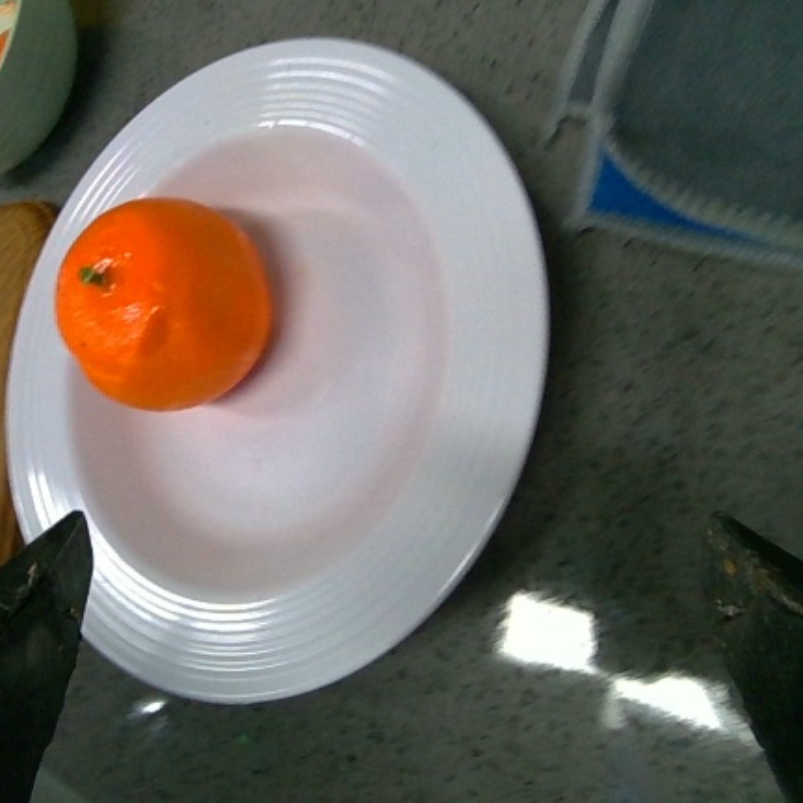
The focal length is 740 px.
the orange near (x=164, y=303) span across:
7.3 cm
